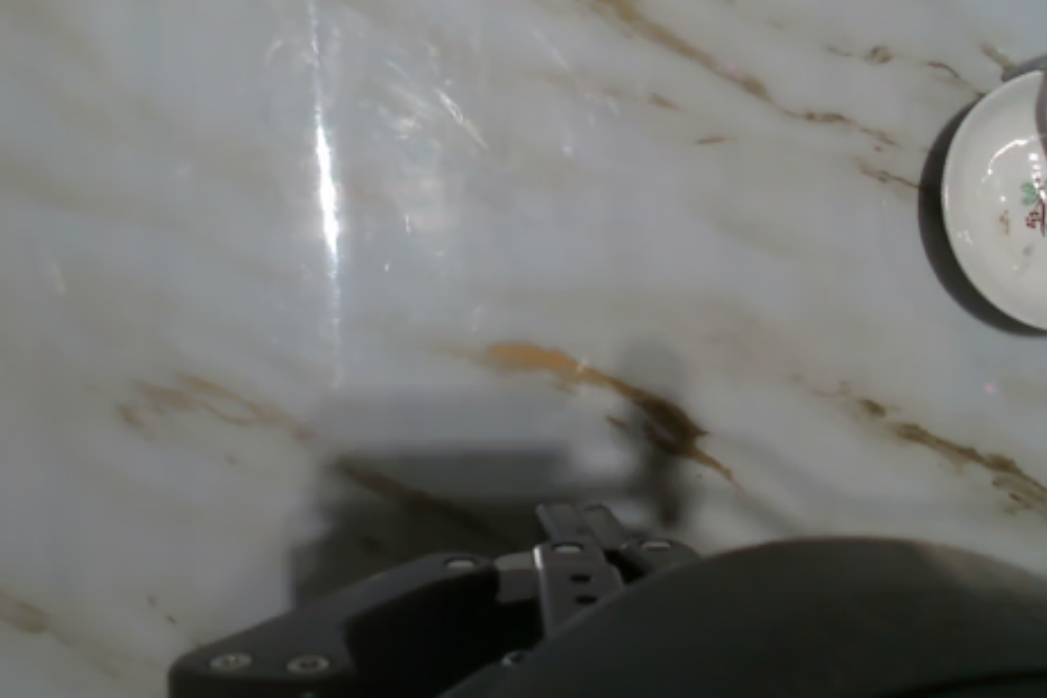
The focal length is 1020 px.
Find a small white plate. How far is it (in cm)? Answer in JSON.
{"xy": [1009, 236], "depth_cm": 40.8}
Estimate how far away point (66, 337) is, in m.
0.398
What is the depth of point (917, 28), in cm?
41.4
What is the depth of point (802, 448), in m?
0.410
